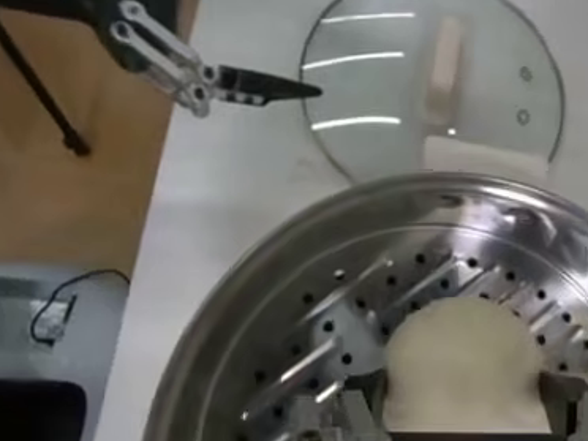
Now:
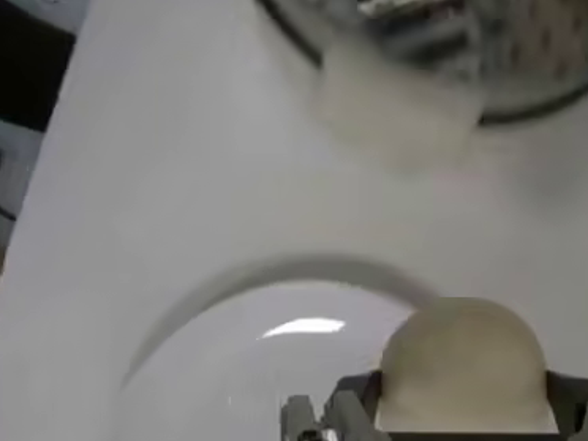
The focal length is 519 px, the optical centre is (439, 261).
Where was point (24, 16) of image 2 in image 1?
[9, 391]
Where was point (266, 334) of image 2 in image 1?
out of view
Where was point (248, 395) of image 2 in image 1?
out of view
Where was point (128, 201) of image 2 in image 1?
out of view
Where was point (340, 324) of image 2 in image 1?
out of view
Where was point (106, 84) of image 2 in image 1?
out of view
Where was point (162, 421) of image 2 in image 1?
out of view
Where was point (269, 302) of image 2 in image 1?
out of view
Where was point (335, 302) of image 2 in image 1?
out of view
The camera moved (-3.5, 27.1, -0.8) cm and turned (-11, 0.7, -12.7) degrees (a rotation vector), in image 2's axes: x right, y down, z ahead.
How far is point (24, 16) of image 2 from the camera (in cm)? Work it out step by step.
Same point in image 1: (9, 391)
Lens distortion: small
Without the rotation = (9, 391) rotated by (11, -0.7, 12.7) degrees = (-4, 193)
Shift in y = 193 - 16 = 177 px
Pixels from centre = 193 - 261 = -68 px
Depth = (focal length × move down - pixels from centre × move ahead) / shift = (519 × 27.1 - (-68) × (-0.8)) / 177 = (14064.9 - 54.4) / 177 = 14010.5 / 177 = 79.2 cm
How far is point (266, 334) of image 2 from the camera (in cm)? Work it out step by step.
Same point in image 1: out of view, so can't triangulate
Depth by eye ≈ 43.0 cm
